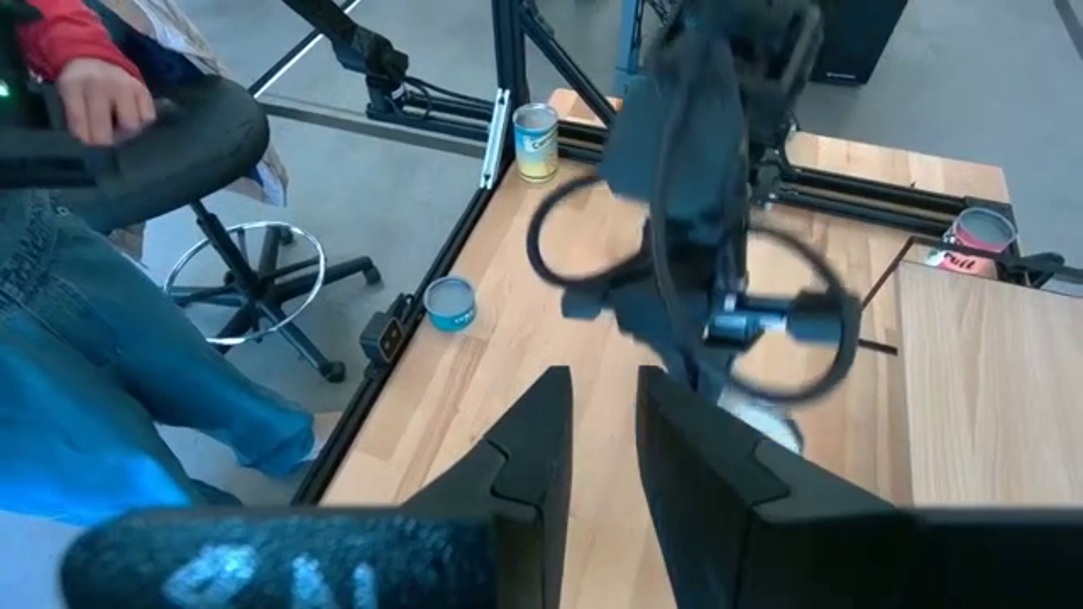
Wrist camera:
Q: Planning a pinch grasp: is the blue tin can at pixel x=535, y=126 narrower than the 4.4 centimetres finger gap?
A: No
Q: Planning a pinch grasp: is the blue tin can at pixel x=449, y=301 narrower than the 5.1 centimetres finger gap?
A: No
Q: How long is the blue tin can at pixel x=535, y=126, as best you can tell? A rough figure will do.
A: 12 centimetres
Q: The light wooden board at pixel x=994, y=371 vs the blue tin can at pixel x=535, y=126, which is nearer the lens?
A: The light wooden board
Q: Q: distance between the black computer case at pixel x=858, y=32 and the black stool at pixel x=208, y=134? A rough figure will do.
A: 240 centimetres
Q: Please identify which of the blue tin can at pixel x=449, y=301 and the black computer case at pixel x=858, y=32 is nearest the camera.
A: The blue tin can
